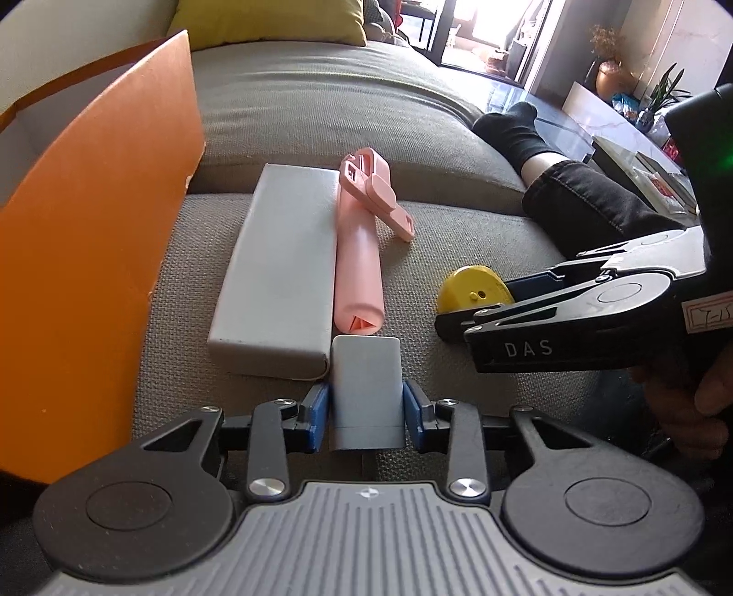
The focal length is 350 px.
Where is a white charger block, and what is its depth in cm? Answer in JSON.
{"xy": [367, 415], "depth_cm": 12.8}
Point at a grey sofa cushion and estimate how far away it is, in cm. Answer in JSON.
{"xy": [276, 102], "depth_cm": 34.4}
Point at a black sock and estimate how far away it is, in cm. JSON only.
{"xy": [510, 133], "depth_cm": 39.8}
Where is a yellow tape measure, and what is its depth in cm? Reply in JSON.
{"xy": [474, 286], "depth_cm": 21.0}
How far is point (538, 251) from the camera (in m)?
0.27
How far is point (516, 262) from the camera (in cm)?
25.6
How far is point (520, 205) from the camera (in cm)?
33.7
